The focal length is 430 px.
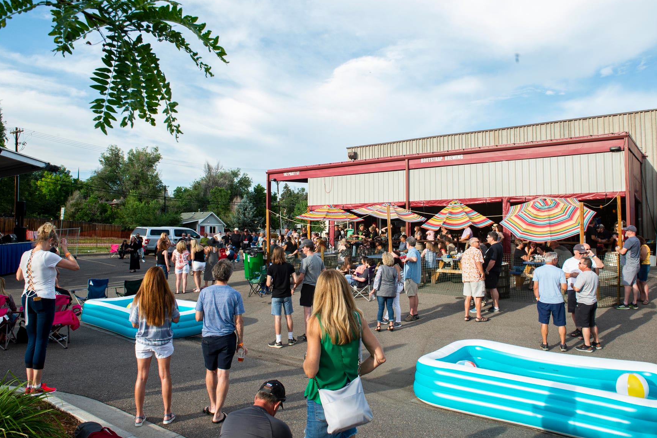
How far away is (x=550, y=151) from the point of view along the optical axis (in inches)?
634

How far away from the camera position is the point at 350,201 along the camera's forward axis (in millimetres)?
21201

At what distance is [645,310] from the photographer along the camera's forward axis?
9.68 meters

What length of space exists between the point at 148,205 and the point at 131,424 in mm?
49651

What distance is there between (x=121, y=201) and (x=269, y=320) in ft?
198

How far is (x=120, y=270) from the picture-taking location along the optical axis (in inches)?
768

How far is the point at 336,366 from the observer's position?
2.90 meters

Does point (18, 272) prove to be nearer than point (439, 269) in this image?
Yes

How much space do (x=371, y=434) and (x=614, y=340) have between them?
19.1 feet

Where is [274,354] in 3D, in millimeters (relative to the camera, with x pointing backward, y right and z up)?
(-7487, -932, -2360)

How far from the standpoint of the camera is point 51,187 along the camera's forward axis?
49.9 meters

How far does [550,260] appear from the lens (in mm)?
7266

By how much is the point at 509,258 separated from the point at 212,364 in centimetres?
1105

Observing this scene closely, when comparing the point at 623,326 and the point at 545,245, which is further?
the point at 545,245

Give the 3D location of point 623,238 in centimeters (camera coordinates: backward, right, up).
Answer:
(-1426, 978, -64)

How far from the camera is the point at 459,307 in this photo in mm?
10687

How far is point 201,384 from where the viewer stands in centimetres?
574

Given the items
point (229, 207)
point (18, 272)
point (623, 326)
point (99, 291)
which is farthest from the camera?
point (229, 207)

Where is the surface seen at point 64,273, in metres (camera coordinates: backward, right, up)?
(-18.47, -11.30, -2.32)

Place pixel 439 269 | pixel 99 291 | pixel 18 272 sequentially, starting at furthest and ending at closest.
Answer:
pixel 439 269 → pixel 99 291 → pixel 18 272

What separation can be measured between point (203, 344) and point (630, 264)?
9.73 meters

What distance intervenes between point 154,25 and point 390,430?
4.20m

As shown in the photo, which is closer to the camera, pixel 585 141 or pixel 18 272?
pixel 18 272
